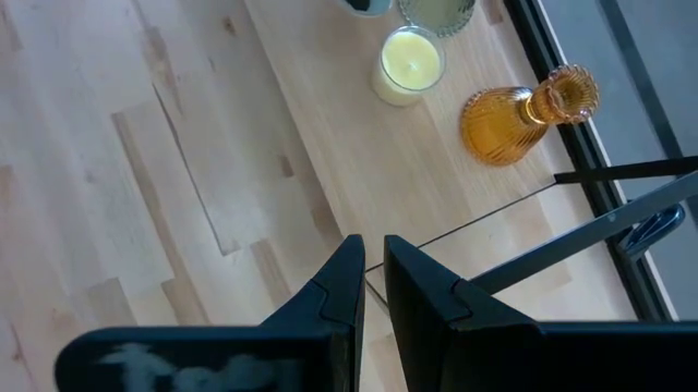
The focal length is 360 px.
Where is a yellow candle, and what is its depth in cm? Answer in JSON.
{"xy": [408, 71], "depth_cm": 26.7}
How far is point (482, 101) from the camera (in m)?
0.298
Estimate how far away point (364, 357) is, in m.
0.327
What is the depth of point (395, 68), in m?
0.265
